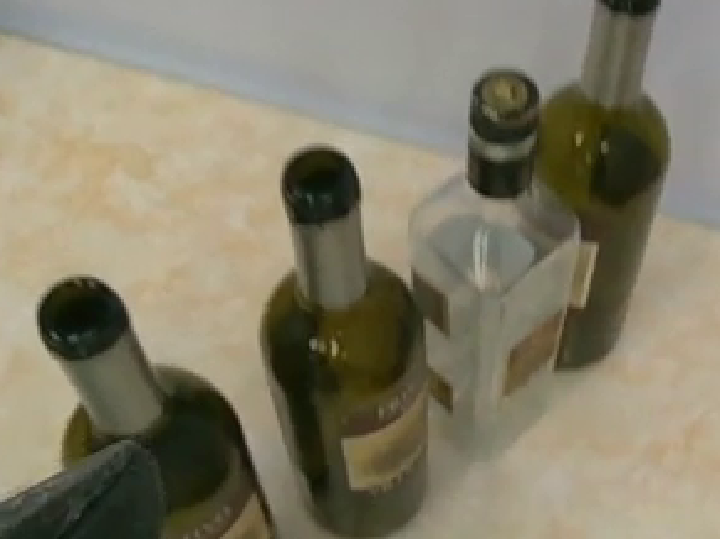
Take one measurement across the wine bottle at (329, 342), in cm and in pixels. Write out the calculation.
Physical size ≈ 7.0 cm
Edge pixels: (264, 347), (424, 336)
Size in pixels = sqrt((424 - 264)^2 + (347 - 336)^2) = 160 px
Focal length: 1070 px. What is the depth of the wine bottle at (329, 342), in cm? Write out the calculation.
Distance from the camera = focal length * physical size / size in pixels = 1070 * 7.0 / 160 = 46.8 cm
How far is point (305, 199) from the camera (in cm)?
38.7
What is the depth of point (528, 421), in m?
0.655
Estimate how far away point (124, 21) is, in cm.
79.5
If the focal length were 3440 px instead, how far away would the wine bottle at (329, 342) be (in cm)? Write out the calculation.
Distance from the camera = focal length * physical size / size in pixels = 3440 * 7.0 / 160 = 150.5 cm
